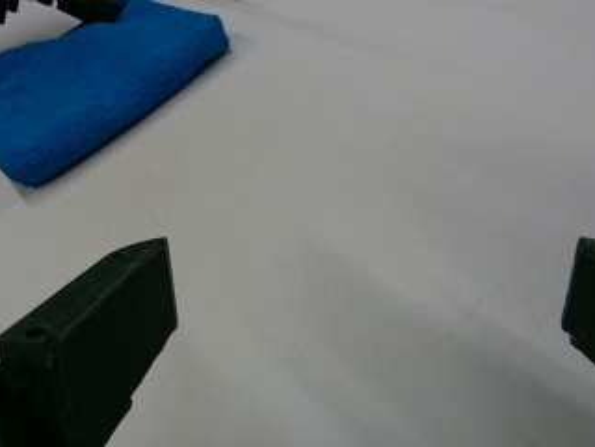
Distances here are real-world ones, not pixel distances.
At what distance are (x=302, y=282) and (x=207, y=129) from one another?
115 mm

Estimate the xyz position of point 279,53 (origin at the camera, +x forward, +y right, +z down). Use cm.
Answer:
(25.2, -1.1, -10.6)

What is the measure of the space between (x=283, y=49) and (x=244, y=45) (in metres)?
0.031

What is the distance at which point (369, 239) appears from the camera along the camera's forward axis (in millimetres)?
154

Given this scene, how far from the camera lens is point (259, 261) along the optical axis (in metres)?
0.162

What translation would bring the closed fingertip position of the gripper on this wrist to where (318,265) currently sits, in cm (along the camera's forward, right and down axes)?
(4.3, -1.0, 0.9)

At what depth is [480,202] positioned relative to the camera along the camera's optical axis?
150mm

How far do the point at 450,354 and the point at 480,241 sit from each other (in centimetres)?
4.4

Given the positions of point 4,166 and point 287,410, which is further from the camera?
point 4,166

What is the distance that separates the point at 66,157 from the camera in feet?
0.754

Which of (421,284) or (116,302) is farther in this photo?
(421,284)

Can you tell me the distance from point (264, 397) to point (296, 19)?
0.239 m

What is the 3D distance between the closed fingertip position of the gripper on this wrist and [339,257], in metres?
0.043

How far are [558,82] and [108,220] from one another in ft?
0.725

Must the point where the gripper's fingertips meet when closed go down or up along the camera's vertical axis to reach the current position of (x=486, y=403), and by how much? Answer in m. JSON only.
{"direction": "down", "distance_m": 0.045}

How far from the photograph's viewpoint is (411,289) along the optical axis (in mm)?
138

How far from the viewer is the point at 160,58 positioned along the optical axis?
0.816ft

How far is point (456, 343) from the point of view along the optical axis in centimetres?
12.3

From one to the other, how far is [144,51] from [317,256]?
19.0 centimetres

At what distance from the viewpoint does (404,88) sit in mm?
201

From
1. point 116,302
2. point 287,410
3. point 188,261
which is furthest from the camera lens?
point 188,261

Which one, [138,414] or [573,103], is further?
[573,103]

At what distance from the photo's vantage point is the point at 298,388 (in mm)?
129

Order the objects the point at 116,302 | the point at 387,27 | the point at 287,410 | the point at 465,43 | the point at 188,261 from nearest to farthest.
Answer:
the point at 116,302 < the point at 287,410 < the point at 188,261 < the point at 465,43 < the point at 387,27

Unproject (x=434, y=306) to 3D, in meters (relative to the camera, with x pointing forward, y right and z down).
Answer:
(0.132, 0.046, 0.028)

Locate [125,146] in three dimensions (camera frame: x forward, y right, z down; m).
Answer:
(0.236, -0.096, -0.044)

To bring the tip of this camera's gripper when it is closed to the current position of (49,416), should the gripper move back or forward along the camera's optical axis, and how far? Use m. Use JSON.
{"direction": "back", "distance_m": 0.051}
